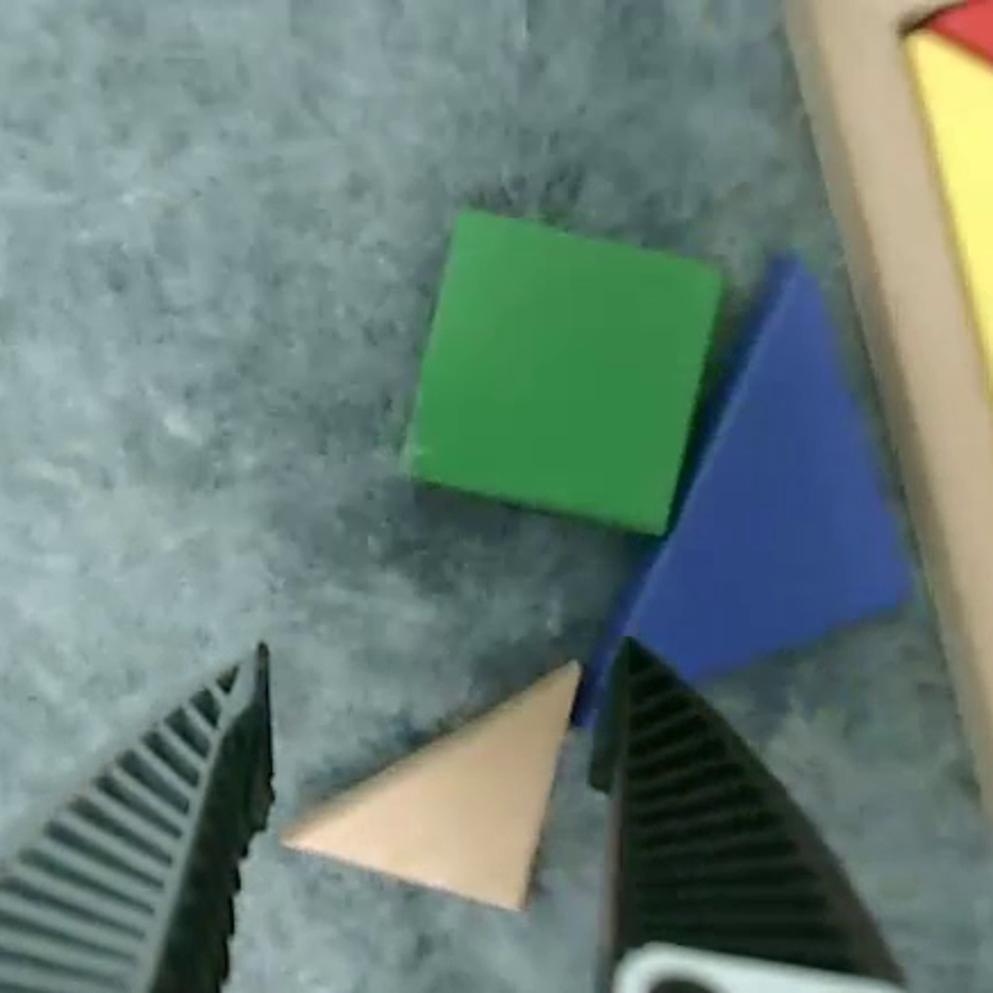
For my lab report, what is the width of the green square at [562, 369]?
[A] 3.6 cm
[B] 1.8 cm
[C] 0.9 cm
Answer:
A
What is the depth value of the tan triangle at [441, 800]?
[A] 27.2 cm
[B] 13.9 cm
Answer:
B
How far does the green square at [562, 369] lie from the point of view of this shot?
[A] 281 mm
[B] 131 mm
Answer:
B
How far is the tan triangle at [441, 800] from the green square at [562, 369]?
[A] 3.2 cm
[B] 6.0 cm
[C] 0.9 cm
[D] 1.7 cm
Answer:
B
